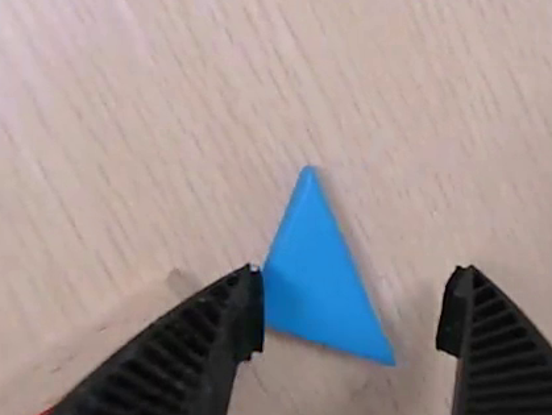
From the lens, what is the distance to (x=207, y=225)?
0.133 meters

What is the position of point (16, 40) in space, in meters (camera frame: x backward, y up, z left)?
(-0.124, 0.034, 0.053)

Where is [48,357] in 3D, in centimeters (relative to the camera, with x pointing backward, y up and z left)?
(-13.7, -3.4, 5.1)

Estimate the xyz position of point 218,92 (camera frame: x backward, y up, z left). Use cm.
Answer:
(-12.8, 2.4, 1.2)

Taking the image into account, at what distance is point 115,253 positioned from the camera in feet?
0.437

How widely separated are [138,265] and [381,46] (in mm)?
71

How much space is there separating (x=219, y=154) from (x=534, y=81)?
7.1 centimetres

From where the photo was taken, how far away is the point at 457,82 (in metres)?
0.129

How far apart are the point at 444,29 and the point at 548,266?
0.060m

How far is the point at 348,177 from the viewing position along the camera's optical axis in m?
0.132

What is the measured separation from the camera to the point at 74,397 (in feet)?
0.301

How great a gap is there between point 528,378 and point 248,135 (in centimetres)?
7.2

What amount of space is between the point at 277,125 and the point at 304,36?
0.020 meters

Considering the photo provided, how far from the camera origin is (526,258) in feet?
0.452

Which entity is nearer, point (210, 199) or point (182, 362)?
point (182, 362)

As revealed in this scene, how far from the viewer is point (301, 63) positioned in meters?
0.128

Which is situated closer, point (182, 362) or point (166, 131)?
point (182, 362)

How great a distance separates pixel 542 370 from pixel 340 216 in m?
0.054

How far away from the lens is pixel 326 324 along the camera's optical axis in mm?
132

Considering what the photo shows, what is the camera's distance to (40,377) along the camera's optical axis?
138 millimetres
